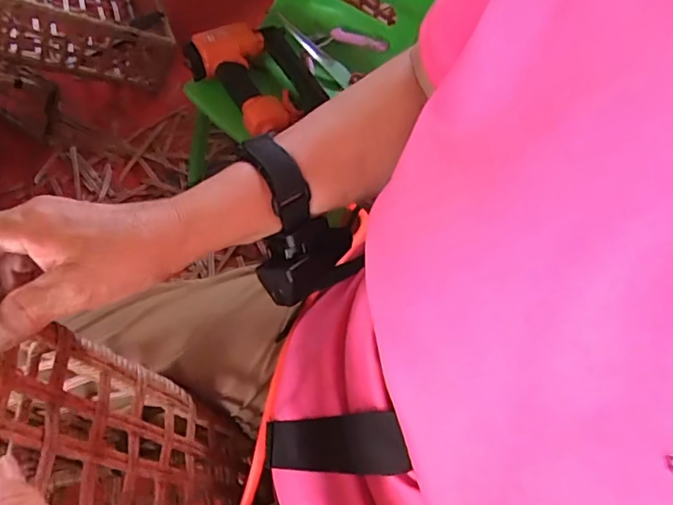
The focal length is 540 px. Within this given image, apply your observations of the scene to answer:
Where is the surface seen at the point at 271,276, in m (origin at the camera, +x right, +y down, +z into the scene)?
(-0.043, 0.016, 0.348)

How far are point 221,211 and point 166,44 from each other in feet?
3.08

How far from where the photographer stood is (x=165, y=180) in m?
1.06

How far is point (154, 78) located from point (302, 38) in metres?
0.46

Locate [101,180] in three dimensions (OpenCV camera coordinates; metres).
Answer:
(-0.476, -0.145, 1.046)

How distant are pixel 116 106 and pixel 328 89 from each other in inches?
20.86

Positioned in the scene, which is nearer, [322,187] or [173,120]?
[322,187]

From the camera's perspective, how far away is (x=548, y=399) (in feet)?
0.66

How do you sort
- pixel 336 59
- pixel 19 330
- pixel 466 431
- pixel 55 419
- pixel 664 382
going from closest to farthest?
1. pixel 664 382
2. pixel 466 431
3. pixel 19 330
4. pixel 55 419
5. pixel 336 59

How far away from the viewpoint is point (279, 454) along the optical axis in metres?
0.36

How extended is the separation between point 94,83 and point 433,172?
103.3cm

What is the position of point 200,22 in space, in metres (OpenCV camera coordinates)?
(-0.418, -0.697, 1.636)

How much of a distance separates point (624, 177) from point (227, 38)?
734 mm

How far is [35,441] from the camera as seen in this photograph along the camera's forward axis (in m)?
0.28

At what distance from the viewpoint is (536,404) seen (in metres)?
0.20

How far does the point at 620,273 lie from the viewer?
185 millimetres

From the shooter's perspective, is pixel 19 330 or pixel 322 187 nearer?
pixel 19 330

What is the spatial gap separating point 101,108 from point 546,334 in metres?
1.12

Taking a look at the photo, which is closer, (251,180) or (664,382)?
(664,382)

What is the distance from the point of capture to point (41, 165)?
3.650ft

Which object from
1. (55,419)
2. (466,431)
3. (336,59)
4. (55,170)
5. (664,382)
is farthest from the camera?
(55,170)

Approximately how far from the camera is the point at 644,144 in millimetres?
188

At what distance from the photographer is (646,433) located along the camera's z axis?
17.2cm
